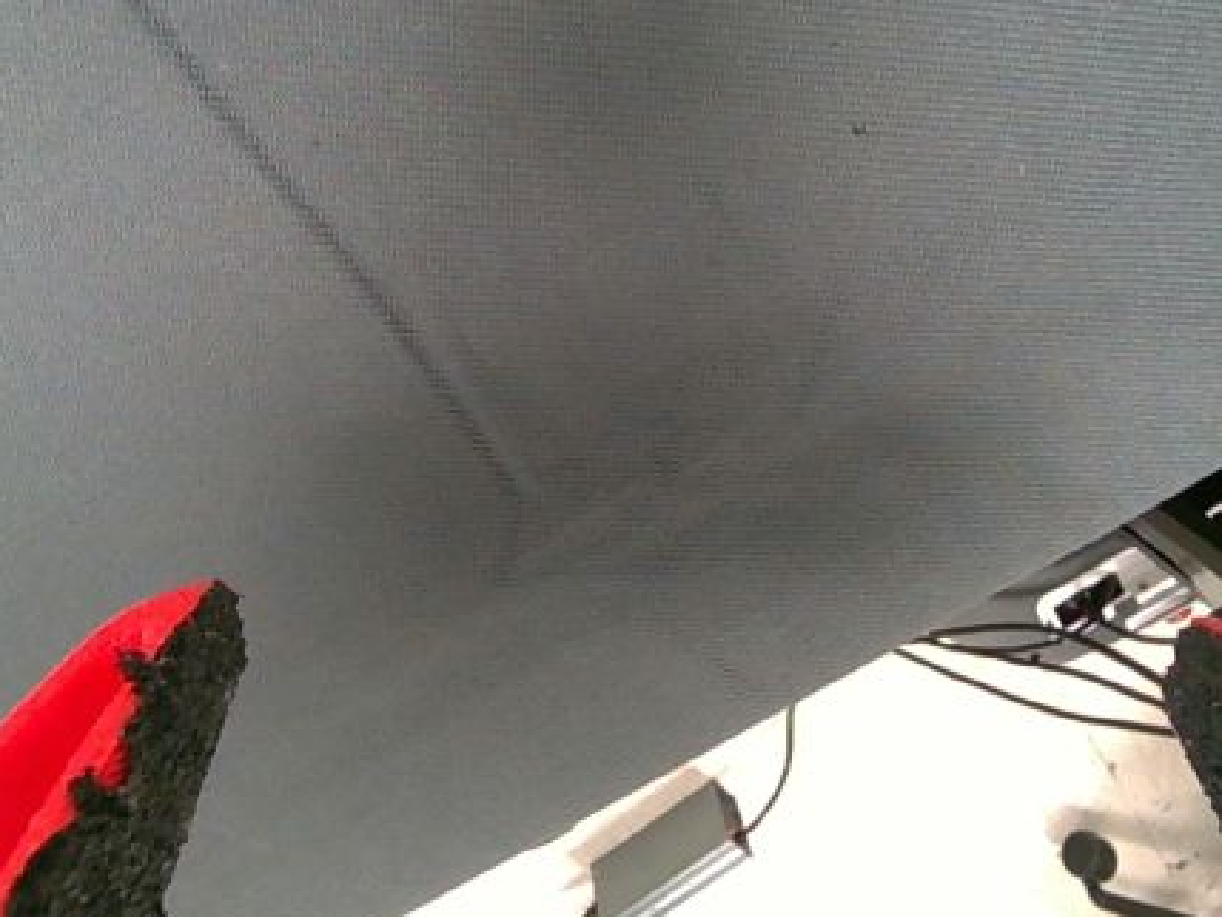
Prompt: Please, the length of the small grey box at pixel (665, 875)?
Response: 0.22 m

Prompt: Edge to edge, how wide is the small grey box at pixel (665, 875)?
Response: 0.09 m

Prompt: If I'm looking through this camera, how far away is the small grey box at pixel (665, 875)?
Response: 1.36 m

